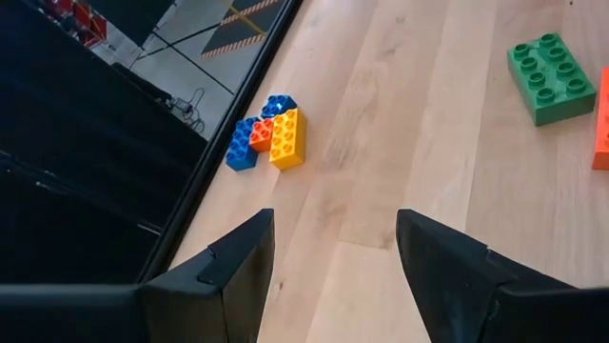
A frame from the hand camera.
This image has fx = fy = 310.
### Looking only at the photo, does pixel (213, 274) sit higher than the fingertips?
no

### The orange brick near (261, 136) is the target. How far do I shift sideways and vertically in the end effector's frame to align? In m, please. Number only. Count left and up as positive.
0.063, -0.025

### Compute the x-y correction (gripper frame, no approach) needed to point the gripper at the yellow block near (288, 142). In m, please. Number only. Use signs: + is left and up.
0.030, -0.023

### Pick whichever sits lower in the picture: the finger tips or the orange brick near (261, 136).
the finger tips

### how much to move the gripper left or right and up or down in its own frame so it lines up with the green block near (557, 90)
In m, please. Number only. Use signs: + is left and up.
-0.154, 0.039

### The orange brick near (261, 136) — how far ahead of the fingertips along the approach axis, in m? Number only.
0.251

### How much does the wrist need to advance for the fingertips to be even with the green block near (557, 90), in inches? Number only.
4.4

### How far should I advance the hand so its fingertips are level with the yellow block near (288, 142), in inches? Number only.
8.5

